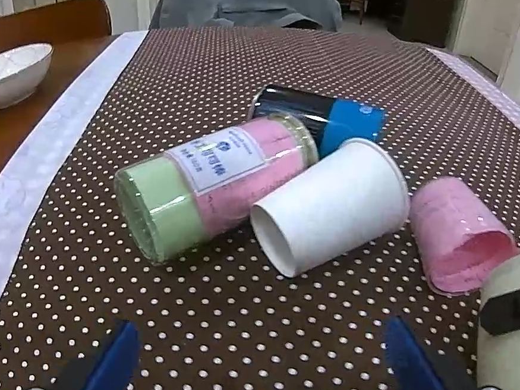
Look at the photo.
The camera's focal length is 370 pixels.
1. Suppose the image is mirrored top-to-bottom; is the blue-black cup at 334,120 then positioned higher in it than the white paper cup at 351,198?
no
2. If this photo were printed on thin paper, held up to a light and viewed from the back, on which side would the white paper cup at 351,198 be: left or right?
left
